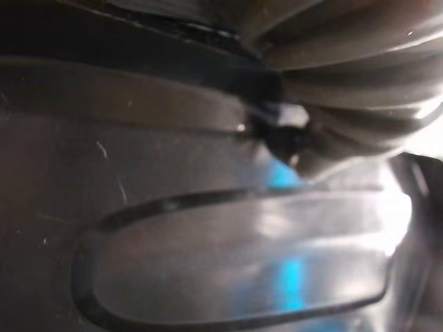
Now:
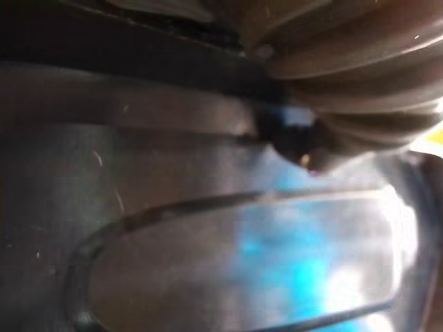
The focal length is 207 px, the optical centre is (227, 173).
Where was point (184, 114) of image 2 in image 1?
moved
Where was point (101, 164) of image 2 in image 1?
moved
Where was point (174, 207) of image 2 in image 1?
moved
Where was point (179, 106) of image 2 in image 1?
moved
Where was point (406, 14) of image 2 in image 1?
on the gripper
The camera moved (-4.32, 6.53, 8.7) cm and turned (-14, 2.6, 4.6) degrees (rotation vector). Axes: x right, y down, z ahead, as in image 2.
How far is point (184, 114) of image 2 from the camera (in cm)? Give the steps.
Same point in image 1: it moved, so can't triangulate
Depth ≈ 7.9 cm
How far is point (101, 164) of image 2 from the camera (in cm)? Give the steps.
Same point in image 1: it moved, so can't triangulate
Depth ≈ 6.9 cm
